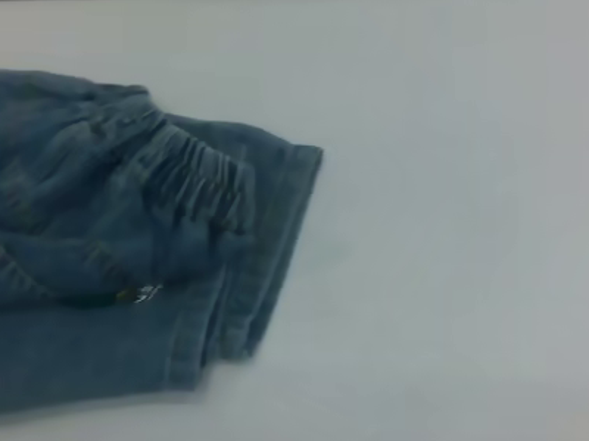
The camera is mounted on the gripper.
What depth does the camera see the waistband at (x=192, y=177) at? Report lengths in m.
0.528 m.
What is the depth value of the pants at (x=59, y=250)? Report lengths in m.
0.497 m.
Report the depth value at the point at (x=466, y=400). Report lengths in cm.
46.5 cm.
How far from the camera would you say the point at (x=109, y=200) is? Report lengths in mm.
521 mm.
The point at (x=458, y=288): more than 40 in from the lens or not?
No.
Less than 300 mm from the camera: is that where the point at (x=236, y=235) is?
No.
